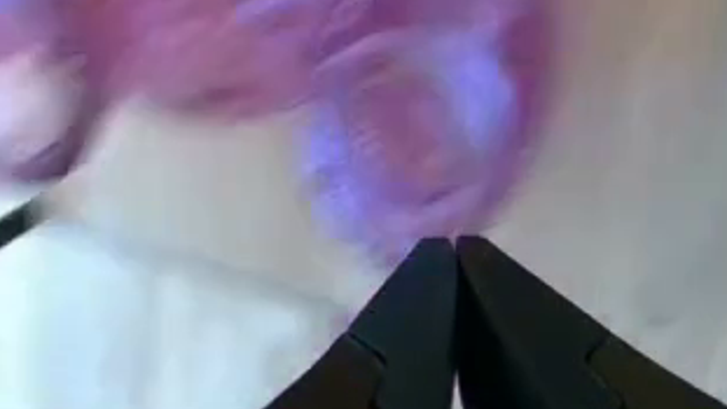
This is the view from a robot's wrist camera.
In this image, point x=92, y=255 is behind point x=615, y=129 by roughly 3.5 in.
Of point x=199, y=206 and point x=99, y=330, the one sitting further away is point x=99, y=330.
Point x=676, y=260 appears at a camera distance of 9.8 in.
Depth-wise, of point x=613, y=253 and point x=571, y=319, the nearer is point x=571, y=319.
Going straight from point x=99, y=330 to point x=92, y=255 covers 1.5 in.
